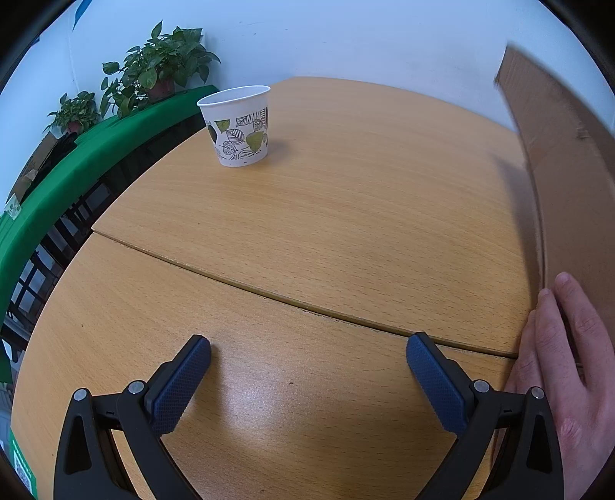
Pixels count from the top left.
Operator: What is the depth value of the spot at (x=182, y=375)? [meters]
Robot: Maybe 0.078 meters.
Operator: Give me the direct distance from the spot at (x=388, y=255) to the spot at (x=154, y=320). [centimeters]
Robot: 15.5 centimeters or so.
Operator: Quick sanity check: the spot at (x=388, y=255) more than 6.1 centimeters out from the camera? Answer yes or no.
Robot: yes
